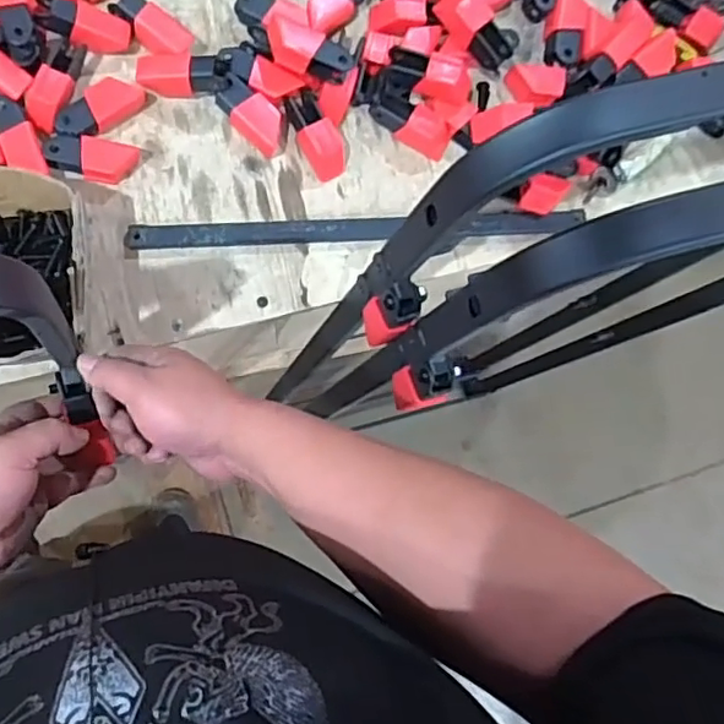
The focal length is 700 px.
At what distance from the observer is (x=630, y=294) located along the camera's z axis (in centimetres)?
116.1

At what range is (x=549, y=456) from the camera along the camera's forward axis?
1.636m

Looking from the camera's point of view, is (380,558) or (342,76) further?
(342,76)

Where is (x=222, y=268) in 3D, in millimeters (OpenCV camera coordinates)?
(-140, -91, 661)

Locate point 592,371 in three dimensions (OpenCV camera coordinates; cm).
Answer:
(47.6, 2.2, 165.2)

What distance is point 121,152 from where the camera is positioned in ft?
2.066

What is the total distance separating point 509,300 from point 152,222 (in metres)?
0.359

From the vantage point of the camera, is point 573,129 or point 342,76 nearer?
point 573,129

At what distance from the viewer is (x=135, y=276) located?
63.4cm

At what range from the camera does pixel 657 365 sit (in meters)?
1.867

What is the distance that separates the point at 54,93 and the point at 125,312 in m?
0.214

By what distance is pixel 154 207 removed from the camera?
2.132ft

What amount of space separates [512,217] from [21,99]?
49.5cm

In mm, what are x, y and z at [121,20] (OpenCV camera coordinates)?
(-236, -332, 645)

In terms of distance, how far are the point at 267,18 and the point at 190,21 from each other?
83mm

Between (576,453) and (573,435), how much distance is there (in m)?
0.041

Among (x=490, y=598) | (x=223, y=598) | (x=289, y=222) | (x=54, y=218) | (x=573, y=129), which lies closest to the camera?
(x=223, y=598)

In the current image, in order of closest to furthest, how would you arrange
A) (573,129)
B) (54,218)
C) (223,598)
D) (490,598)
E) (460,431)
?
(223,598) → (490,598) → (573,129) → (54,218) → (460,431)

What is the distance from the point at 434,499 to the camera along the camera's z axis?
39.7cm

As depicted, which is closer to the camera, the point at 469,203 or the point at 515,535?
the point at 515,535

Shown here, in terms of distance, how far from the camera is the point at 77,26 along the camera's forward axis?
62.7 cm

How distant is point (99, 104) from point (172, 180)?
96 mm

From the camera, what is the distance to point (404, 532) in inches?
15.62
